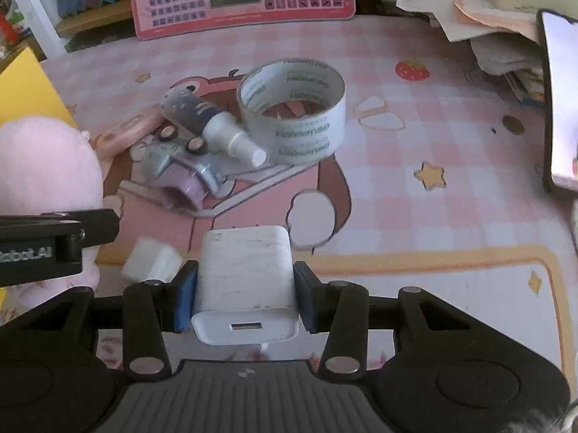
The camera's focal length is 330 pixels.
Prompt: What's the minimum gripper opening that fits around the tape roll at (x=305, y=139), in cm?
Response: 7.5 centimeters

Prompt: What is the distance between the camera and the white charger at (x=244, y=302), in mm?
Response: 116 millimeters

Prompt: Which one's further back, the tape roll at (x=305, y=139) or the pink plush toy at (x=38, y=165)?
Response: the tape roll

